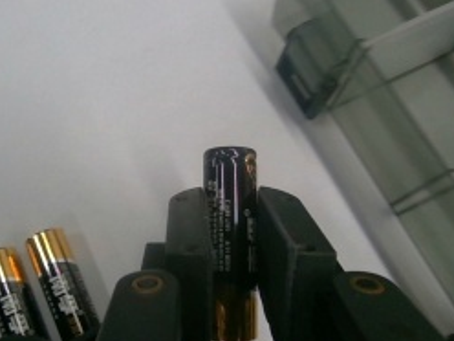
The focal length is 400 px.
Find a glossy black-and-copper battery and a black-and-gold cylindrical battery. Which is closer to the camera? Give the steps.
Glossy black-and-copper battery: pixel (229, 162), depth ≈ 9.6 cm
Black-and-gold cylindrical battery: pixel (72, 307), depth ≈ 13.6 cm
Depths: 9.6 < 13.6
Answer: glossy black-and-copper battery
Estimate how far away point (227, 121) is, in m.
0.165
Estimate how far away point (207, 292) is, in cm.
7.5
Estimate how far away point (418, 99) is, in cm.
16.3
